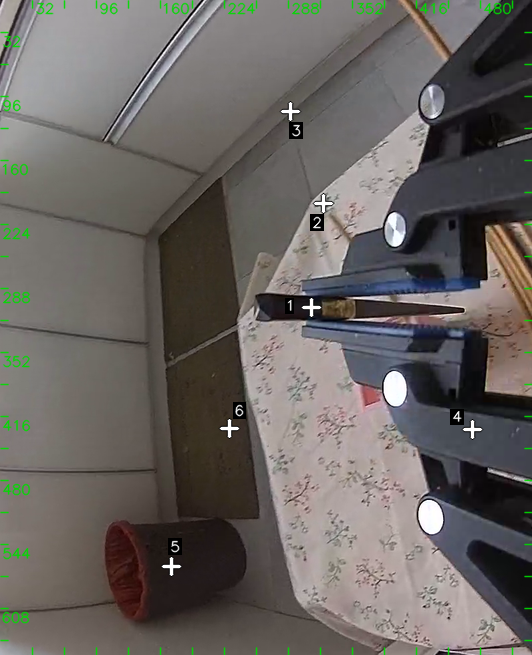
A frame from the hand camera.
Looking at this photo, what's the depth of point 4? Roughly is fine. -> The depth is 7 centimetres.
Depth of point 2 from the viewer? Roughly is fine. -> About 56 centimetres.
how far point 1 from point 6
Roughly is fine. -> I'd say 99 centimetres.
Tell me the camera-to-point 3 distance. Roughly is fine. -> Depth: 102 centimetres.
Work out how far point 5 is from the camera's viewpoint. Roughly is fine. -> Its depth is about 81 centimetres.
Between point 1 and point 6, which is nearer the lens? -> Point 1 is closest.
